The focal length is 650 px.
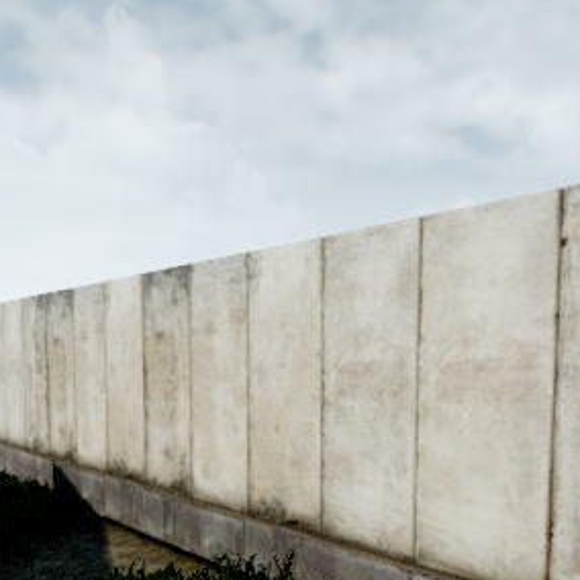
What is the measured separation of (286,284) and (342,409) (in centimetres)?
149

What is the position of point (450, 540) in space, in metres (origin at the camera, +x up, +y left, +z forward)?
(-2.05, -1.31, 5.02)

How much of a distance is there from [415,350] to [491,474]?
123 centimetres

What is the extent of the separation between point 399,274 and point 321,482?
2.17 m

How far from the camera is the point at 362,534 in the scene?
5758 millimetres

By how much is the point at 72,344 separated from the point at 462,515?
7989 millimetres

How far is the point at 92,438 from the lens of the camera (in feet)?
34.0

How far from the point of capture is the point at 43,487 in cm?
1094

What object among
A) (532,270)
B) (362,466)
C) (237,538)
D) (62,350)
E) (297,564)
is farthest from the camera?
(62,350)

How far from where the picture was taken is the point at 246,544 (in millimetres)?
7036

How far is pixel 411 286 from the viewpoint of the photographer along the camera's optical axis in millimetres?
5616

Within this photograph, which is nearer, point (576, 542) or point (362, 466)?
point (576, 542)

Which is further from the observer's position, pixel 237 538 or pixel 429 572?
pixel 237 538

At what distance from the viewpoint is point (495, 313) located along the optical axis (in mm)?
4962

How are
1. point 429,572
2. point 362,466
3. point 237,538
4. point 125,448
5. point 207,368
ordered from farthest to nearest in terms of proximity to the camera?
1. point 125,448
2. point 207,368
3. point 237,538
4. point 362,466
5. point 429,572

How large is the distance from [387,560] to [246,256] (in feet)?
11.9

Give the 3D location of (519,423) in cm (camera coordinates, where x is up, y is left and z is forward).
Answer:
(-100, -170, 469)

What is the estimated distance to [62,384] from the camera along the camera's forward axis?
11402 mm

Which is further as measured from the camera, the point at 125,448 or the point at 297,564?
the point at 125,448

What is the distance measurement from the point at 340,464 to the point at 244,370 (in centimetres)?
179

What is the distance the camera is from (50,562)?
799 cm

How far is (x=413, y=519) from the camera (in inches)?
210

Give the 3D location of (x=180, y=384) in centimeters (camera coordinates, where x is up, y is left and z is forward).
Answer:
(-126, 141, 838)
